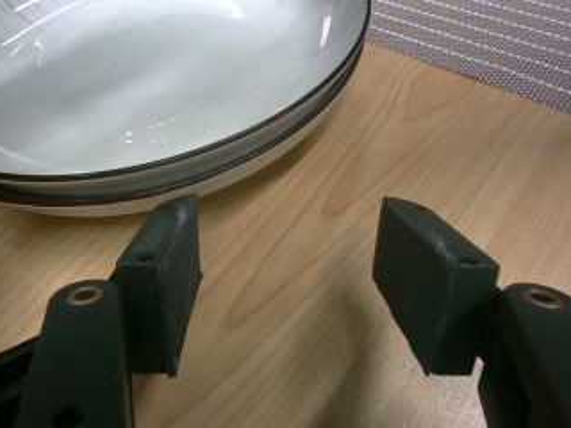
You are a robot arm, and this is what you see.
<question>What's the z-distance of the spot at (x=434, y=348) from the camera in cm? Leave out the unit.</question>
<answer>7.7</answer>
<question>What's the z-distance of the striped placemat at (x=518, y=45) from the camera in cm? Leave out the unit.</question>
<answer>18.8</answer>
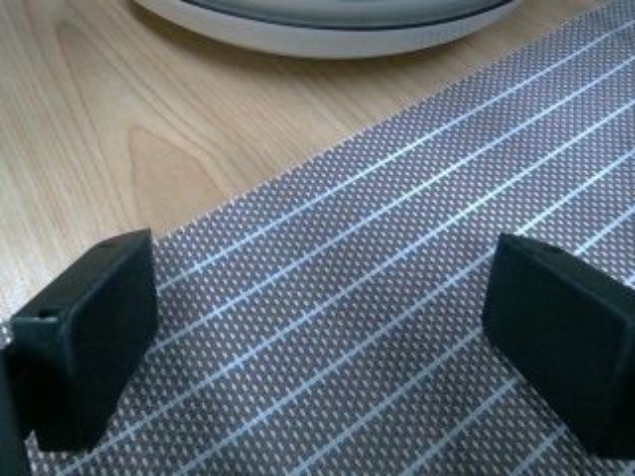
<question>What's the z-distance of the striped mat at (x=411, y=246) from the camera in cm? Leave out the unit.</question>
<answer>11.6</answer>
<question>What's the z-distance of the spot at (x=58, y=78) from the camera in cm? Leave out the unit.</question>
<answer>13.3</answer>
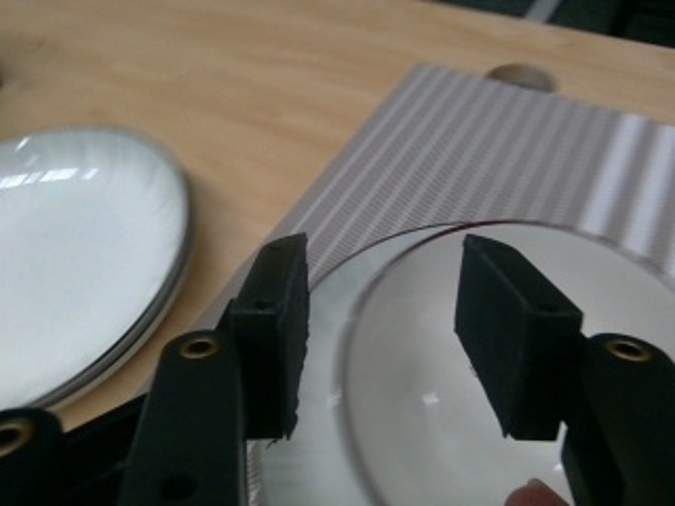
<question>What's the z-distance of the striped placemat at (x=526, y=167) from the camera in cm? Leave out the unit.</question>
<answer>28.0</answer>
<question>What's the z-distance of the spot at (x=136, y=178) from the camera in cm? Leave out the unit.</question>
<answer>27.0</answer>
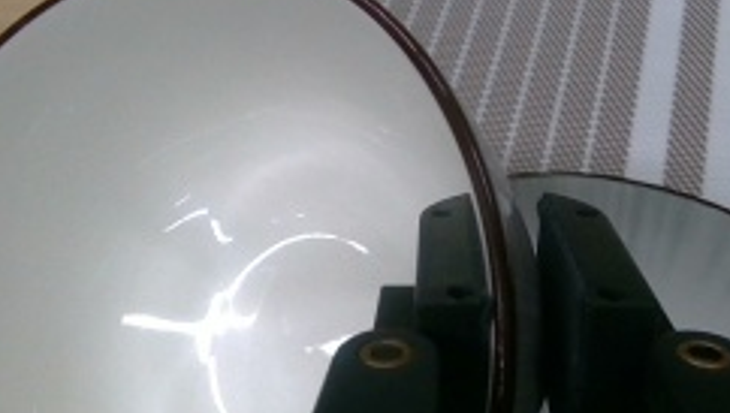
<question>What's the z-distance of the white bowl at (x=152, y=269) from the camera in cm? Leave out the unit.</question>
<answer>18.3</answer>
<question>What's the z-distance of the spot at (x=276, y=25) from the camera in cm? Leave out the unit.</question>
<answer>13.4</answer>
